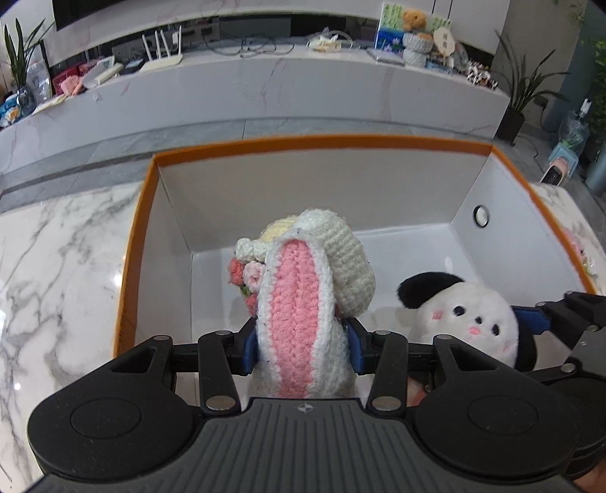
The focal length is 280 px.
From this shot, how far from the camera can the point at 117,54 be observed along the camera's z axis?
927mm

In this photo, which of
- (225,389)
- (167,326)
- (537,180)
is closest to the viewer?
(225,389)

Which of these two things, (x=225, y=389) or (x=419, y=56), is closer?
(x=225, y=389)

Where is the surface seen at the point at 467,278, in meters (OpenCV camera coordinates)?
(0.170, 0.026, 0.258)

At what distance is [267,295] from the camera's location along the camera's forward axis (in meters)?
0.109

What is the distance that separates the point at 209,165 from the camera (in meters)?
0.184

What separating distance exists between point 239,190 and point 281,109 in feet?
3.701

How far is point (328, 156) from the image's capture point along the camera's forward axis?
20.2cm

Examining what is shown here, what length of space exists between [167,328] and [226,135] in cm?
111.2

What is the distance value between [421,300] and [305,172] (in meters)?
0.126

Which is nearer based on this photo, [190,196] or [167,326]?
[167,326]

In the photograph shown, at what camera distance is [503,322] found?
135 millimetres

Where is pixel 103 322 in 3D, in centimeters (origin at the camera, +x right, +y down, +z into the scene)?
(-18.7, 6.4, 20.9)

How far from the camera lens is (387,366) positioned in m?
0.076

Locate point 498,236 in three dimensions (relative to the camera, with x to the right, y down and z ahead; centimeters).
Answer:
(18.9, -1.7, 22.9)

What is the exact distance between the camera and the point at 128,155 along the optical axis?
102.0cm

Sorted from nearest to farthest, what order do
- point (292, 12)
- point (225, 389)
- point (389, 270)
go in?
point (225, 389) → point (389, 270) → point (292, 12)

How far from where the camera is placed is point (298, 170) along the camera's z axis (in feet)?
0.681

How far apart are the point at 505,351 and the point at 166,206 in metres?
0.249

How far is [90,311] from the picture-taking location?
21.4 cm

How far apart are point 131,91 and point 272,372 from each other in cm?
136.3

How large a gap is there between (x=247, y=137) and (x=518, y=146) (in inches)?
65.70
